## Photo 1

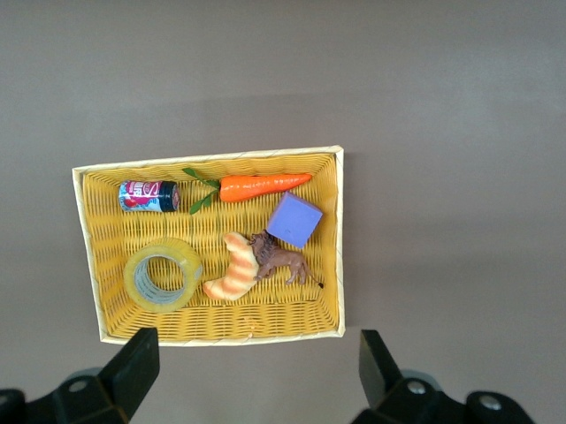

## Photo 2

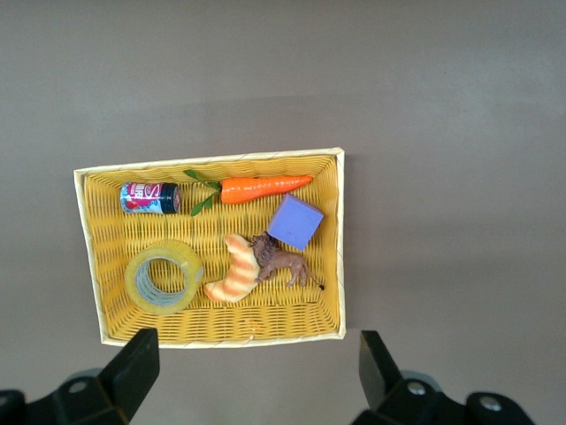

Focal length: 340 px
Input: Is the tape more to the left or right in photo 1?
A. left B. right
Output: A.
